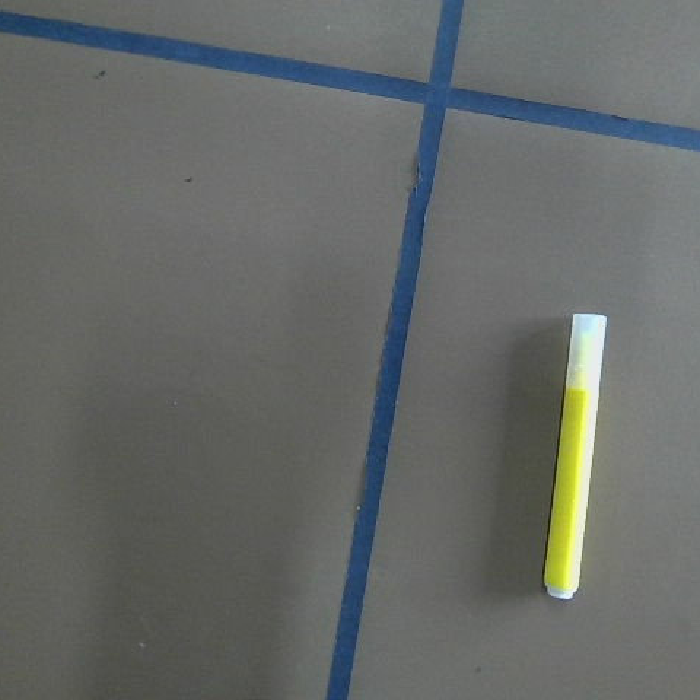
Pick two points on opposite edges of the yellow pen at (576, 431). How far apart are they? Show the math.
Real size ≈ 13.4 cm
Edges: (559, 598), (589, 314)
Size in the image = √((589 - 559)² + (598 - 314)²) = 286 px
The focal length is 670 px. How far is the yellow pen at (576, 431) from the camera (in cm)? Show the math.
Depth = focal length · real size / size in the image = 670 · 13.4 / 286 = 31.4 cm
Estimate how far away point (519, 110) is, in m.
0.327
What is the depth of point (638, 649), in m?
0.327
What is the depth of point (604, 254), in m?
0.328
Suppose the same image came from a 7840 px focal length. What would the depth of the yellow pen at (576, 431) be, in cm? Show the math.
Depth = focal length · real size / size in the image = 7840 · 13.4 / 286 = 367.3 cm
